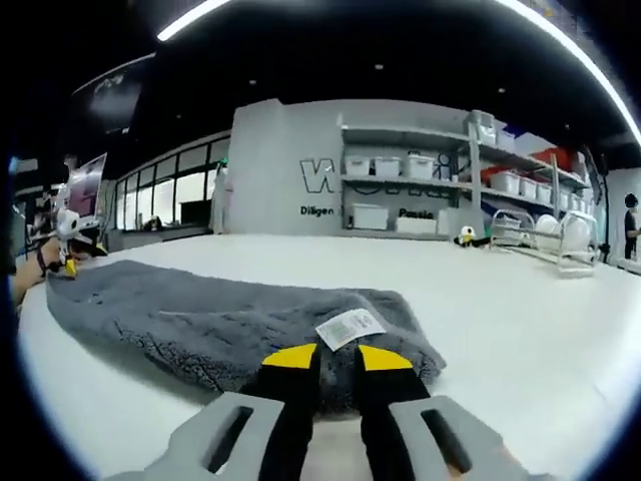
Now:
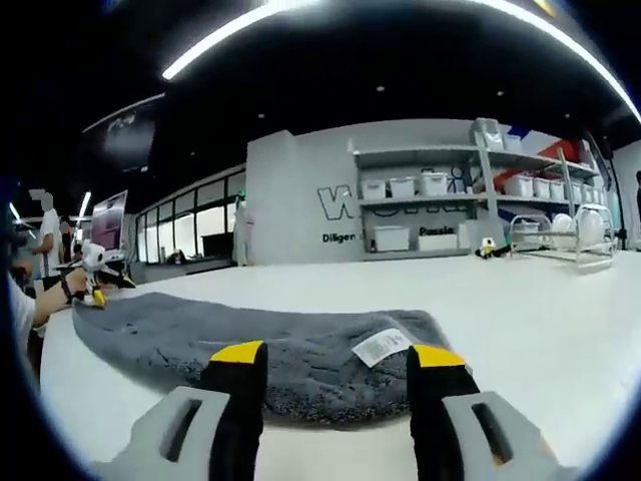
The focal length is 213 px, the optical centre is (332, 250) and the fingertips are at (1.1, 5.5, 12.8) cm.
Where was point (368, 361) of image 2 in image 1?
[331, 344]
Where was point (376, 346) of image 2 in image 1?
[341, 327]
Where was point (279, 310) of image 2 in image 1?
[247, 280]
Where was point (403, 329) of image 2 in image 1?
[372, 309]
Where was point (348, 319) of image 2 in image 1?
[316, 294]
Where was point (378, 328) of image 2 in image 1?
[346, 307]
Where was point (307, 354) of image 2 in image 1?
[268, 330]
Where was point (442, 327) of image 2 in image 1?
[414, 310]
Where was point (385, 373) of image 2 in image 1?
[349, 359]
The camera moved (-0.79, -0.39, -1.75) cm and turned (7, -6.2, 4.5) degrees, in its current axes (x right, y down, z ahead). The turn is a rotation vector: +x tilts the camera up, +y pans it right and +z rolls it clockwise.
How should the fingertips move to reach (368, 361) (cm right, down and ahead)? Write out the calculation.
Same point in image 1: (331, 344)
Lens distortion: too large to triangulate
Estimated depth ≈ 14.8 cm
Right of the camera ≈ 2.8 cm
Down from the camera ≈ 8.6 cm
Offset = (right, down, depth) − fingertips = (2.8, 8.6, 14.8) − (1.1, 5.5, 12.8) = (1.7, 3.1, 2.0) cm
If I closed now, would that point be between the fingertips? no
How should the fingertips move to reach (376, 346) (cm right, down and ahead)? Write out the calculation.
Same point in image 1: (341, 327)
Lens distortion: too large to triangulate
Estimated depth ≈ 15.7 cm
Right of the camera ≈ 3.5 cm
Down from the camera ≈ 7.7 cm
Offset = (right, down, depth) − fingertips = (3.5, 7.7, 15.7) − (1.1, 5.5, 12.8) = (2.4, 2.2, 2.9) cm
If I closed now, would that point be between the fingertips? no
